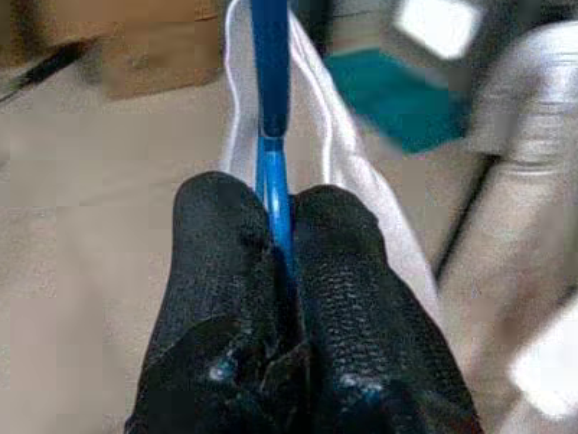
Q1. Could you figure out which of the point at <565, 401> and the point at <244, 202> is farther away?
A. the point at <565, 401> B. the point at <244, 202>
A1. A.

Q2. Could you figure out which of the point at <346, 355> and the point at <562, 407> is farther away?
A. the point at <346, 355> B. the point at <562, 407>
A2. B.

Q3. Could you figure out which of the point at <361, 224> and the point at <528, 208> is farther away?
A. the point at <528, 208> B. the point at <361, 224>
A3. A.

